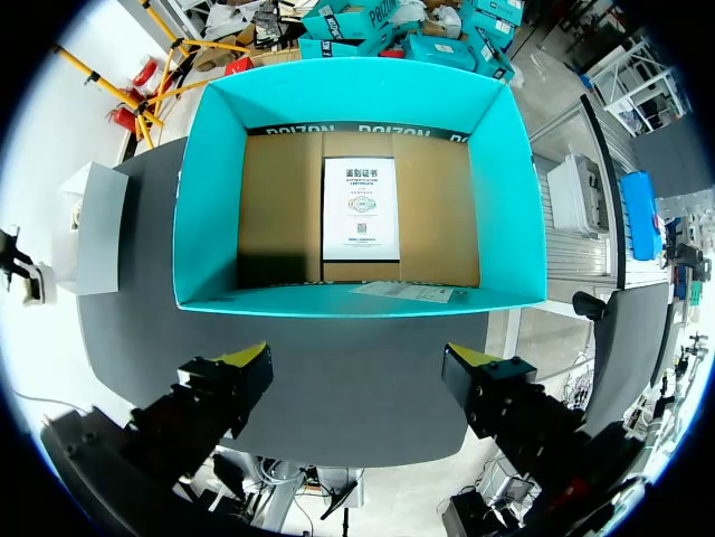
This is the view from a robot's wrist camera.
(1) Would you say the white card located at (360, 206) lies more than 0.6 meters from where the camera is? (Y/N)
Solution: N
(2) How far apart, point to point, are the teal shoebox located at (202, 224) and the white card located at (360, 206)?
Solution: 0.22 meters
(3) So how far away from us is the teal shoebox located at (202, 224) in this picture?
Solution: 0.24 meters
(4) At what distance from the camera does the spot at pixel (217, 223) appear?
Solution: 0.27 meters
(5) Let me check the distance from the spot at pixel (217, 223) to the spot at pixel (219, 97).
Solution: 0.18 meters
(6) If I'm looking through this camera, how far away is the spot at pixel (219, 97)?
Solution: 0.22 meters
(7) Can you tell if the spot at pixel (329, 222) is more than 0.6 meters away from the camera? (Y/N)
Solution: N
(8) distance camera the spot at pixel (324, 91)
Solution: 0.25 meters
